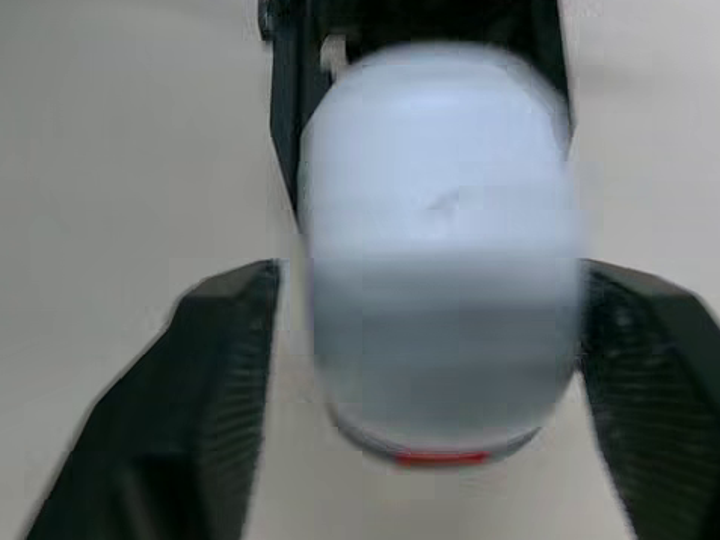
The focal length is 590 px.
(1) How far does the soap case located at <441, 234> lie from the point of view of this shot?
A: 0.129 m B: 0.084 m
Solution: B
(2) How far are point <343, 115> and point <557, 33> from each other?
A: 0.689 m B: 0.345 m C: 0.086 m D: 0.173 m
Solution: C
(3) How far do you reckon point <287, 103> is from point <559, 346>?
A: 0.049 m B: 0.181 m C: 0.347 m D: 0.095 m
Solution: D
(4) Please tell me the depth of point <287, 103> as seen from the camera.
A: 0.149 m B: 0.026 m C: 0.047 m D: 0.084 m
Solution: A
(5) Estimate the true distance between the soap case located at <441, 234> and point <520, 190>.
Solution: 0.015 m
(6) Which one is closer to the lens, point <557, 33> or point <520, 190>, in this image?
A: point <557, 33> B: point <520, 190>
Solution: B
